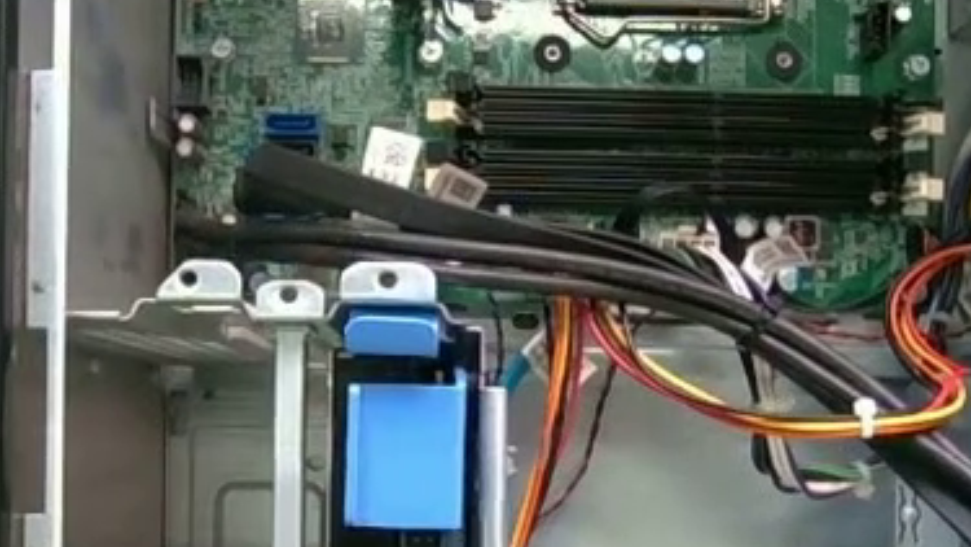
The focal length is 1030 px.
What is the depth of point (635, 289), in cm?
26.4
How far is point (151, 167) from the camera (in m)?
0.31
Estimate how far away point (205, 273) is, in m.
0.18
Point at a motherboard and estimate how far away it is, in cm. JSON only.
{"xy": [648, 14], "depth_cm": 32.6}
